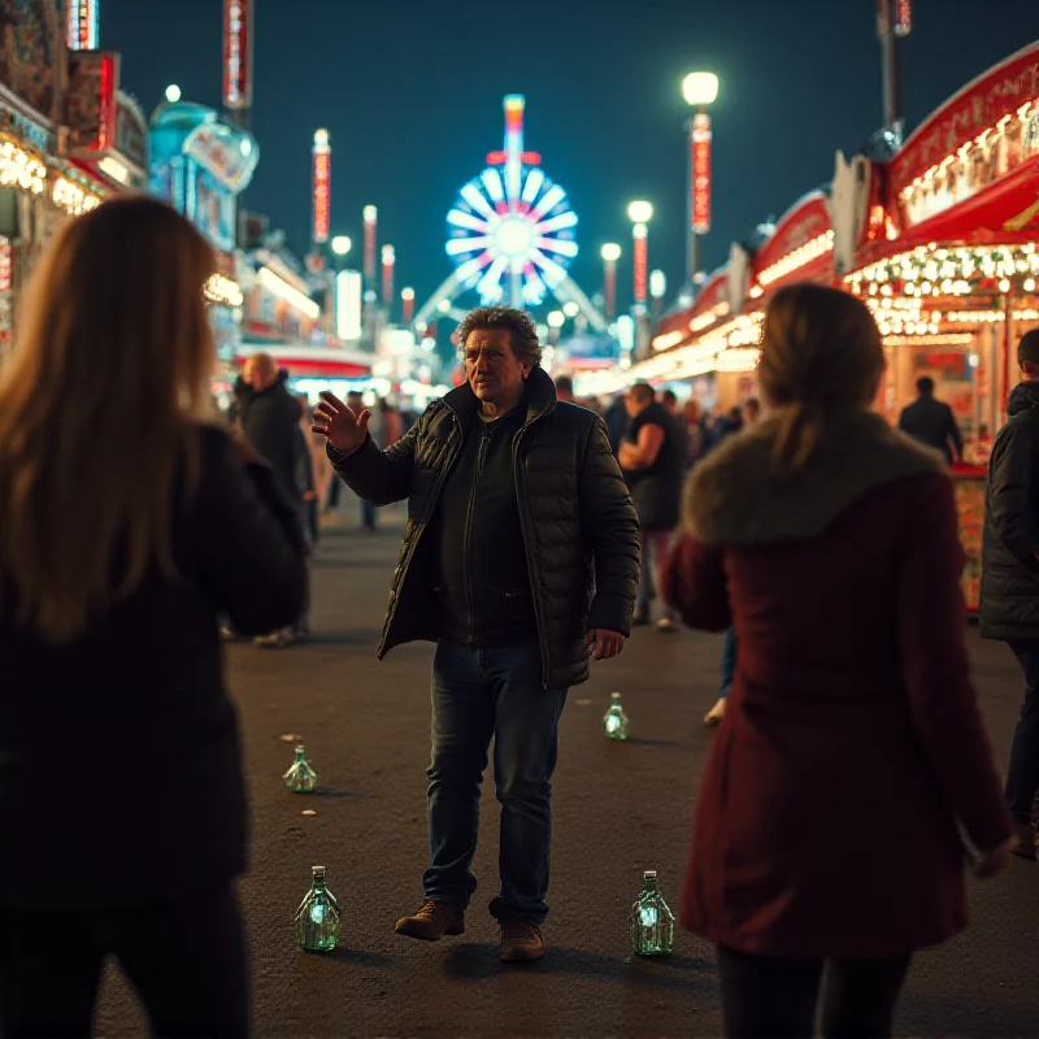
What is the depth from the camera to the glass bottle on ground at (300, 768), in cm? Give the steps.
Opposite edges: (295, 746), (314, 791)
Physical size across the line of sight ≈ 20.8 cm
Size in pixels = √((314 − 295)² + (791 − 746)²) = 49 px
Focal length ≈ 1540 px
Depth = focal length × physical size / size in pixels = 1540 × 20.8 / 49 = 653.7 cm
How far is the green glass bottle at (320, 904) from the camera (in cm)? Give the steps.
Opposite edges: (318, 865), (317, 953)
Physical size across the line of sight ≈ 26.1 cm
Size in pixels = √((318 − 317)² + (953 − 865)²) = 88 px
Depth = focal length × physical size / size in pixels = 1540 × 26.1 / 88 = 456.8 cm
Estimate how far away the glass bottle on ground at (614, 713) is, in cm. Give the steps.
Opposite edges: (615, 691), (615, 740)
Physical size across the line of sight ≈ 24.6 cm
Size in pixels = 740 − 691 = 49 px
Depth = focal length × physical size / size in pixels = 1540 × 24.6 / 49 = 773.1 cm
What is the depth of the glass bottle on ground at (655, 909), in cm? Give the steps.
Opposite edges: (651, 870), (651, 957)
Physical size across the line of sight ≈ 25.9 cm
Size in pixels = 957 − 870 = 87 px
Depth = focal length × physical size / size in pixels = 1540 × 25.9 / 87 = 458.5 cm
